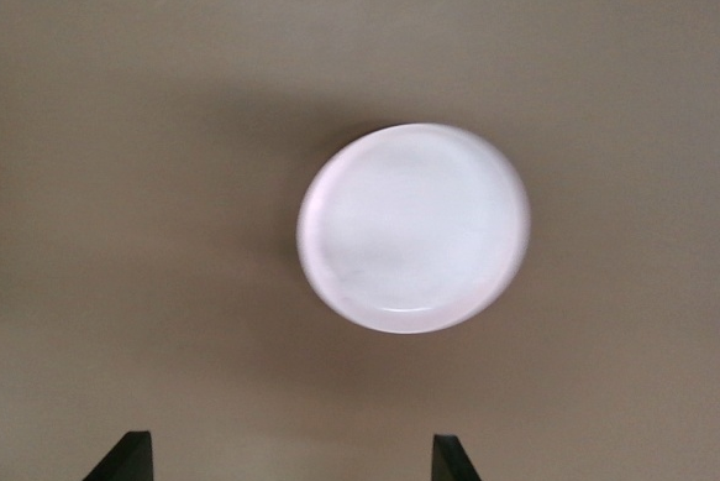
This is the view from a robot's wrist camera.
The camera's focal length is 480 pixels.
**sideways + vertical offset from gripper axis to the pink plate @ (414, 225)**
Right: 8.8 centimetres, then up: 7.0 centimetres

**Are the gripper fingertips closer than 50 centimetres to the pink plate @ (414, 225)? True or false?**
True

